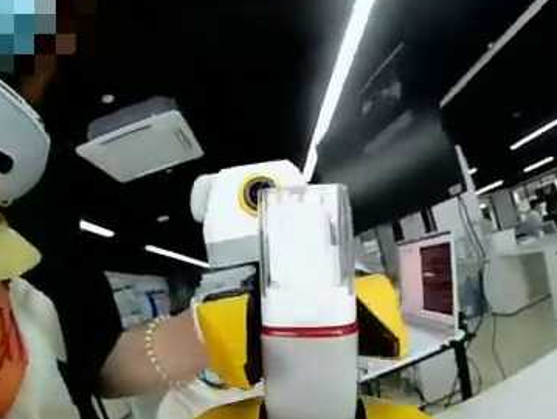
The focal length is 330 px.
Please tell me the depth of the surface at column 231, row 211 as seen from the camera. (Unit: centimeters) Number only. 20.7
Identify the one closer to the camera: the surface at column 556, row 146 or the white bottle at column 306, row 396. white bottle at column 306, row 396
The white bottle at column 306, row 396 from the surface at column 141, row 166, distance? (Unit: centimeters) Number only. 326.4
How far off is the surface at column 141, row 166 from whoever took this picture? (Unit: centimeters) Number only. 301.4
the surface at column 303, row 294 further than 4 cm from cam Yes.
